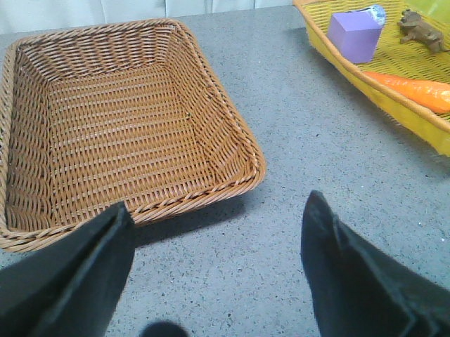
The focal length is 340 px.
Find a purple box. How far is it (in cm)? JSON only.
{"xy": [354, 31], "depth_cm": 52.3}
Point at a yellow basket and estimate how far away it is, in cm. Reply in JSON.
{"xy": [410, 60], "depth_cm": 58.2}
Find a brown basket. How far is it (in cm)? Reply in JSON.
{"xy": [117, 111], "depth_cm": 45.5}
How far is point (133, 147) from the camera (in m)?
0.410
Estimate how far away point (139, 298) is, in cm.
30.3
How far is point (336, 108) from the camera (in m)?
0.497
